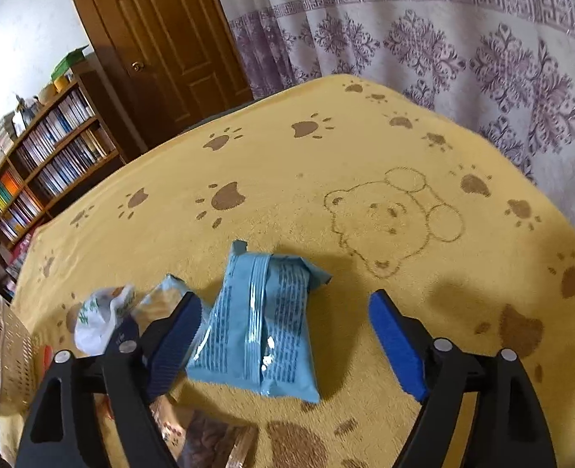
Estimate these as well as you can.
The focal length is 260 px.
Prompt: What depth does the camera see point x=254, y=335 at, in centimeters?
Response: 13.7 cm

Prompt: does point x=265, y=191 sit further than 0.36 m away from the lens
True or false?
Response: False

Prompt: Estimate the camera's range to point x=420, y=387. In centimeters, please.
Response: 6.1 cm

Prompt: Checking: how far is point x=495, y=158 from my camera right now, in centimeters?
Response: 20.1 cm

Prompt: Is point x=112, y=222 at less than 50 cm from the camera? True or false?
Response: True

